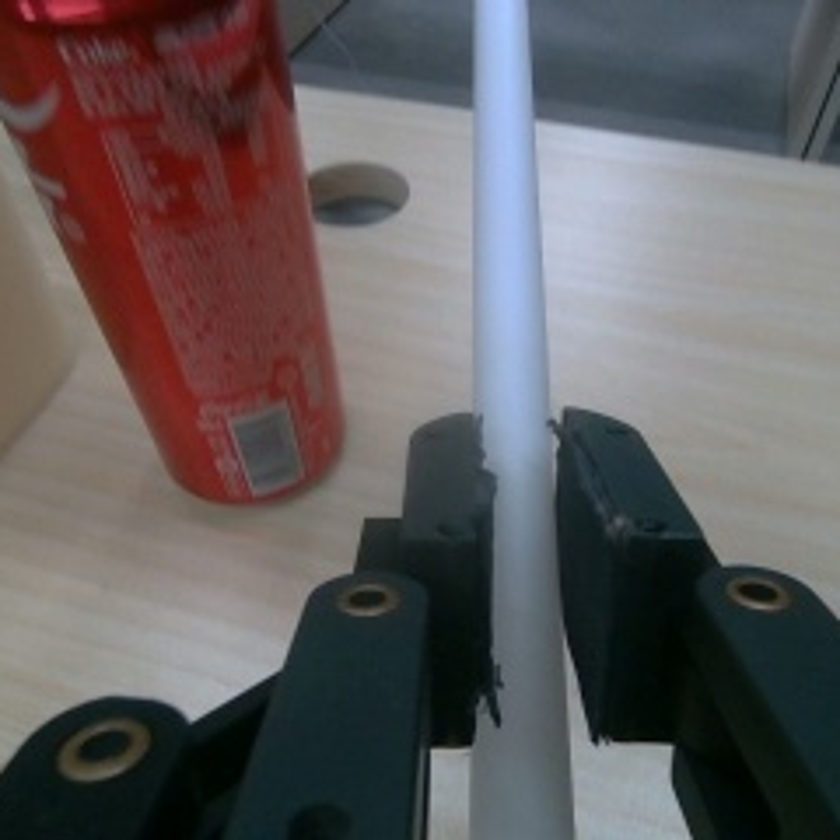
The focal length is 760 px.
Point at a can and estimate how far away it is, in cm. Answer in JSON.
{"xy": [141, 85], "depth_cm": 12.7}
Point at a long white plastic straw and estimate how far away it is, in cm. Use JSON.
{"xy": [523, 757], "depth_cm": 8.0}
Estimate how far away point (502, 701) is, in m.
0.083
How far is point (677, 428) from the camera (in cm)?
24.5
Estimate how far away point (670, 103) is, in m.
1.674
